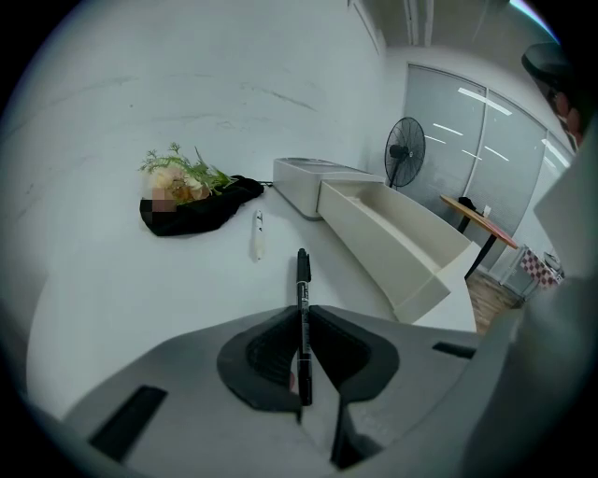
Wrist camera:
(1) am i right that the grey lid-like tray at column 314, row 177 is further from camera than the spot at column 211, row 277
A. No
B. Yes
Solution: B.
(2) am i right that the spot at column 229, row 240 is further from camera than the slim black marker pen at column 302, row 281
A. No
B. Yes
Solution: B.
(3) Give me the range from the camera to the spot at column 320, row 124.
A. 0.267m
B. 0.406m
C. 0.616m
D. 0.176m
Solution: C.
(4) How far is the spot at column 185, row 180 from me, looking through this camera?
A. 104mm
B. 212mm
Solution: B.
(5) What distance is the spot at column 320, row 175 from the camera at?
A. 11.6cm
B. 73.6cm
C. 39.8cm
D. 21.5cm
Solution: D.
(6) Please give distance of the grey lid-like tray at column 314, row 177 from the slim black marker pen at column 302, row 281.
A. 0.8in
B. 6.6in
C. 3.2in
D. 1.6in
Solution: B.
